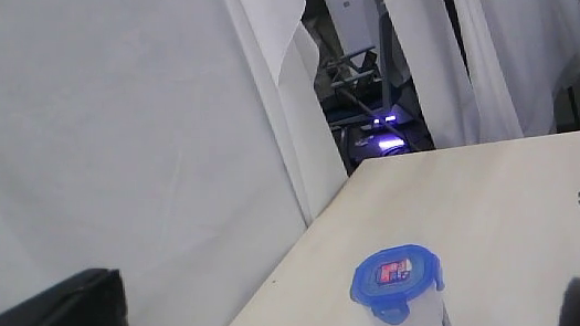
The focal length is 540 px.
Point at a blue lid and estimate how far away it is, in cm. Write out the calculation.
Position in the image: (398, 274)
Edges: (366, 305), (431, 252)
Apparent span = √((431 - 366)² + (305 - 252)²) = 84 px
Actual span ≈ 7.8 cm
Distance = focal length × actual span / apparent span = 540 × 7.8 / 84 = 50.1 cm
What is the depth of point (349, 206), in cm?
108.7
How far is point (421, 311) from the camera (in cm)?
48.9
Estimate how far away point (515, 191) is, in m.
0.908
